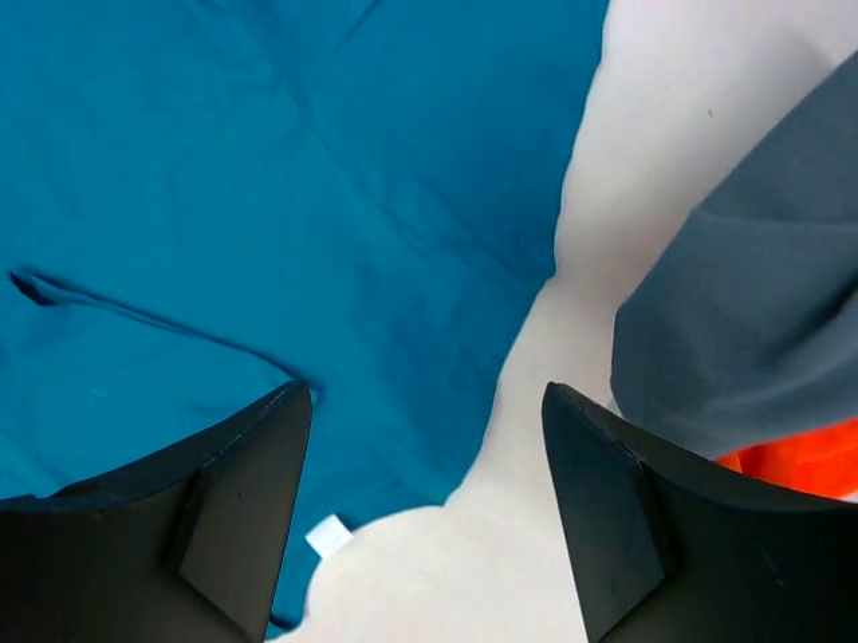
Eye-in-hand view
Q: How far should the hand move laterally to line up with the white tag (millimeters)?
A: left by 61mm
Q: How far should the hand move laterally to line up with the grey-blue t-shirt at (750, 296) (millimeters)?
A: right by 94mm
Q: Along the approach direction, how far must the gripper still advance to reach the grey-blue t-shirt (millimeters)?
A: approx. 23mm
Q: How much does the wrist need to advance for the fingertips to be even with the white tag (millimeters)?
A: approx. 29mm
